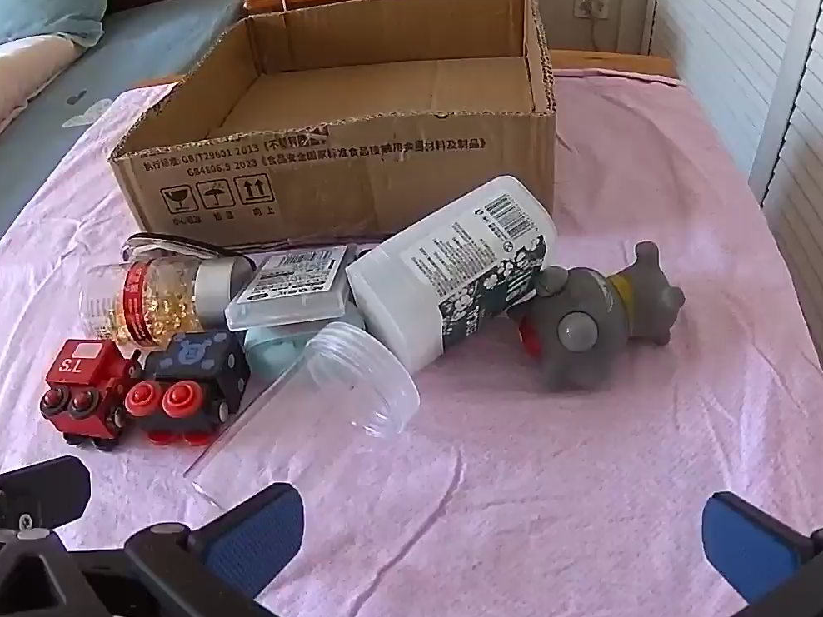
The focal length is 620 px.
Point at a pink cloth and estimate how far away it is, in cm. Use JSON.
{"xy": [527, 524], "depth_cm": 23.6}
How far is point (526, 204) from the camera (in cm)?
25.4
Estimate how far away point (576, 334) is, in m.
0.261
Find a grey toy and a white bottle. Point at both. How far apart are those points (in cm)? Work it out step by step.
Grey toy: pixel (578, 321), depth: about 26.1 cm
White bottle: pixel (467, 261), depth: about 24.2 cm
Gap across the image: about 5.1 cm
Depth gap = 26.1 - 24.2 = 1.9 cm
Straight-line distance = sqrt(gap across the image^2 + depth gap^2) = sqrt(5.1^2 + 1.9^2) = 5.4 cm
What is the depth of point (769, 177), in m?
0.708
